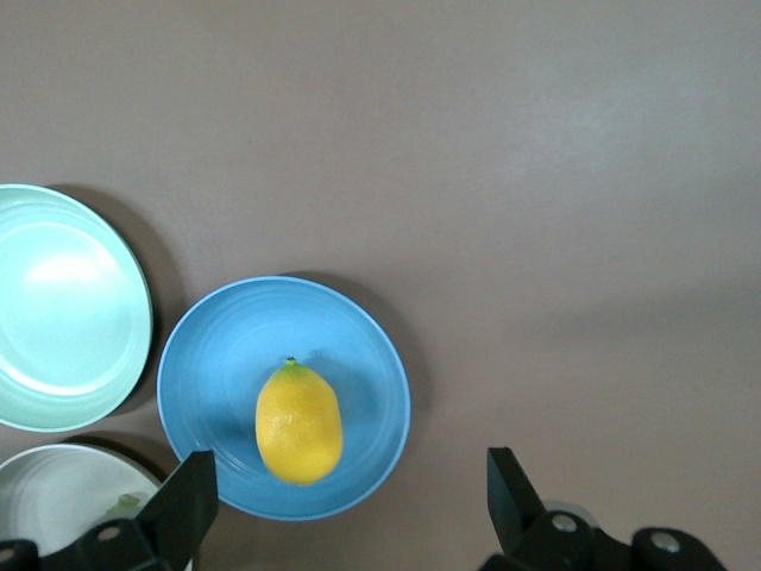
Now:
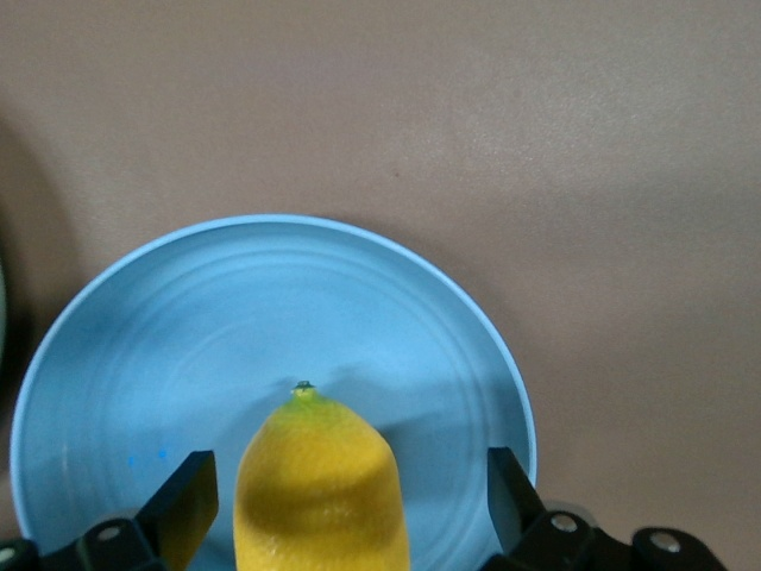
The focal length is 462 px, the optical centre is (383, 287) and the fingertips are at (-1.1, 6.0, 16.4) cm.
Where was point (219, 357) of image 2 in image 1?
[252, 344]
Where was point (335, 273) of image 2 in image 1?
[309, 302]
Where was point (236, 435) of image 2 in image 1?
[260, 383]
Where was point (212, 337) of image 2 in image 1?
[248, 333]
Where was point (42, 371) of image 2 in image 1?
[170, 348]
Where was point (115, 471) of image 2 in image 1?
[202, 397]
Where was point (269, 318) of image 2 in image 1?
[277, 324]
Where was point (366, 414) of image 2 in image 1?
[324, 374]
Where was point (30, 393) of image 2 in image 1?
[165, 358]
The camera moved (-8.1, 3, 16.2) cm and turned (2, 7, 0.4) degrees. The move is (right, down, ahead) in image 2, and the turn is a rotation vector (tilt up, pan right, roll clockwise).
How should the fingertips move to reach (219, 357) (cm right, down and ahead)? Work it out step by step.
Match in image 1: (252, 344)
Lens distortion: small
With the camera's turn undone = (252, 344) rotated by (-2, -7, -0.4) degrees = (188, 365)
Parallax in x = 188 - 219 = -31 px
Pixels from centre = 188 - 383 = -195 px
Depth = (focal length · move right - pixels from centre · move ahead) / parallax = (462 · (-8.1) - (-195) · 16.2) / (-31) = (-3742.2 - (-3159)) / (-31) = -583.2 / (-31) = 18.8 cm
Right of the camera = (x - centre x) · depth / focal length = (219 - 383) · 18.8 / 462 = -6.7 cm
Down from the camera = (y - centre y) · depth / focal length = (357 - 287) · 18.8 / 462 = 2.8 cm
From the fingertips = (right, down, depth) - fingertips = (-6.7, 2.8, 18.8) - (-1.1, 6.0, 16.4) = (-5.6, -3.2, 2.4) cm
Is that point where the fingertips would close? no
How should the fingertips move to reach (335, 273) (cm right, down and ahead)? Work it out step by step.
Match in image 1: (309, 302)
Lens distortion: small
With the camera's turn undone = (309, 302) rotated by (-2, -7, -0.4) degrees = (250, 320)
Parallax in x = 250 - 335 = -85 px
Pixels from centre = 250 - 383 = -133 px
Depth = (focal length · move right - pixels from centre · move ahead) / parallax = (462 · (-8.1) - (-133) · 16.2) / (-85) = (-3742.2 - (-2154.6)) / (-85) = -1587.6 / (-85) = 18.7 cm
Right of the camera = (x - centre x) · depth / focal length = (335 - 383) · 18.7 / 462 = -1.9 cm
Down from the camera = (y - centre y) · depth / focal length = (273 - 287) · 18.7 / 462 = -0.6 cm
From the fingertips = (right, down, depth) - fingertips = (-1.9, -0.6, 18.7) - (-1.1, 6.0, 16.4) = (-0.8, -6.6, 2.3) cm
Is that point where the fingertips would close? no
